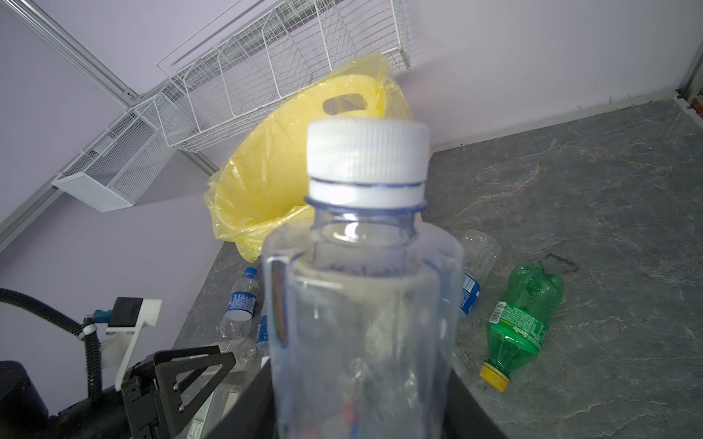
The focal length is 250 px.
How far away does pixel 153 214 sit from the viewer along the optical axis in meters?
0.712

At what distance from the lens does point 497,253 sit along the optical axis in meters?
0.388

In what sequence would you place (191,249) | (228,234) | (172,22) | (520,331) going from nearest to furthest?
(228,234), (520,331), (172,22), (191,249)

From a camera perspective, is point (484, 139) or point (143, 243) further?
point (143, 243)

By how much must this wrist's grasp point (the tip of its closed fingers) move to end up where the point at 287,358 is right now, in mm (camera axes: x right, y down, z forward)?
(-14, -20, -39)

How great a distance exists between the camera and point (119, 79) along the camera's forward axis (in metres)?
0.653

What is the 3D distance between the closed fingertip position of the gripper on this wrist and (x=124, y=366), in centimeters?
30.9

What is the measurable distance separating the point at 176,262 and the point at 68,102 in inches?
17.36

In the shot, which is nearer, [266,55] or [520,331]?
[520,331]

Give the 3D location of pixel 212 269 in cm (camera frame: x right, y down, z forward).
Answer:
(-44.5, 16.9, 76.4)

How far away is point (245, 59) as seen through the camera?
55.7 centimetres

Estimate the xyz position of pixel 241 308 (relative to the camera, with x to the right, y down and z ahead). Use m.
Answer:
(-0.257, 0.206, 0.553)

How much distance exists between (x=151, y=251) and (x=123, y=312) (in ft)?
1.693

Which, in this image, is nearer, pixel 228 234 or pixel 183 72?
pixel 228 234

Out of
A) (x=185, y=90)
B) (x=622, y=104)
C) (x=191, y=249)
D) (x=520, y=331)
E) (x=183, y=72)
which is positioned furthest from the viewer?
(x=191, y=249)

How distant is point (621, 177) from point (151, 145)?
949 millimetres

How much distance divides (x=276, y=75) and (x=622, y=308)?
72.7 centimetres

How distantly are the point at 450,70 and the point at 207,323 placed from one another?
2.672 ft

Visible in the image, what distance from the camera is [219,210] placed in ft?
1.002

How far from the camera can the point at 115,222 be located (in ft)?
2.073

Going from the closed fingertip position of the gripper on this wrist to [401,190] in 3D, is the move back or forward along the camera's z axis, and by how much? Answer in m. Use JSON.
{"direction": "back", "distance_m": 0.039}

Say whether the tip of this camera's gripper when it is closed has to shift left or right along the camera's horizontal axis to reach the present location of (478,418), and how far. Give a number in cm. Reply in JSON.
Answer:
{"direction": "right", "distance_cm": 3.0}

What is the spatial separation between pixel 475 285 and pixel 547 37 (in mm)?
441

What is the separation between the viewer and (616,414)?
0.277 m

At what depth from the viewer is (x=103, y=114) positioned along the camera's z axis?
0.641 meters

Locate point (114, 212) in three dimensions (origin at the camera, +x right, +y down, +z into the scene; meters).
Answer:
(-0.623, 0.004, 0.634)

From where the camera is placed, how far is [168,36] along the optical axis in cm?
54.5
